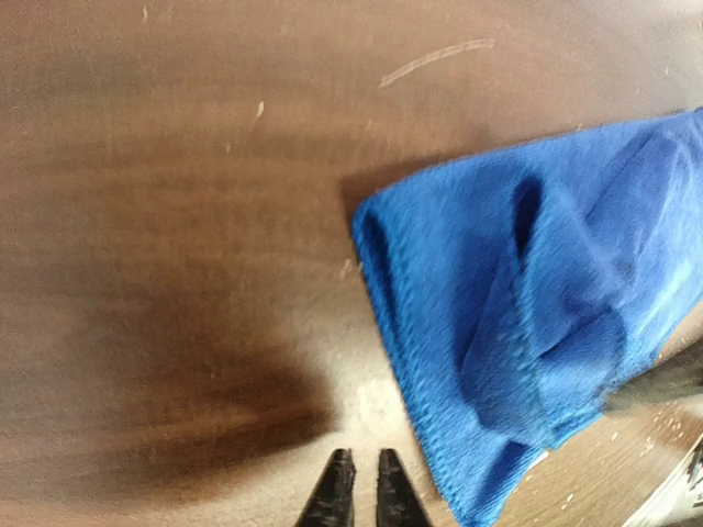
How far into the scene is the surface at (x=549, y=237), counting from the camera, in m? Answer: 0.117 metres
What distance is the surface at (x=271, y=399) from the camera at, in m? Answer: 0.099 metres
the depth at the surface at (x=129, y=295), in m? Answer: 0.081 metres
